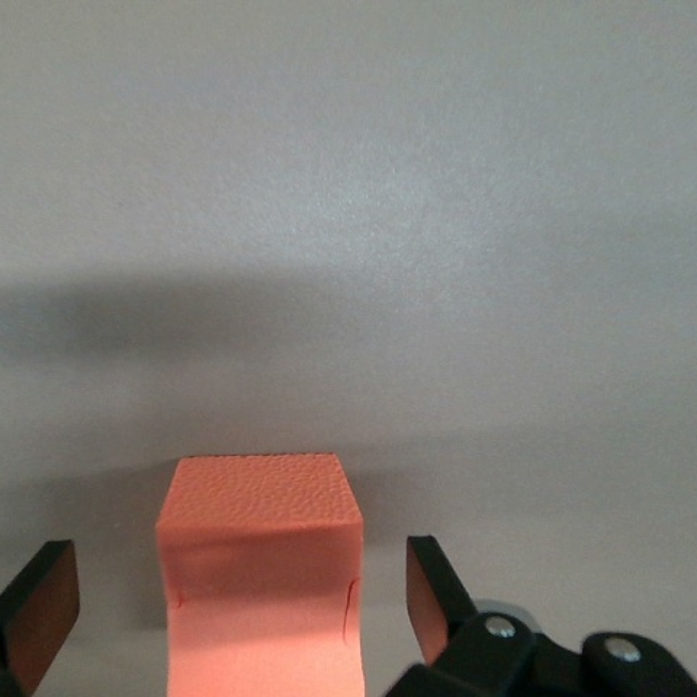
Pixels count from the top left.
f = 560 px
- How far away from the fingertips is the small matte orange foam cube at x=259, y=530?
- Around 1.8 cm to the small matte orange foam cube at x=259, y=530.
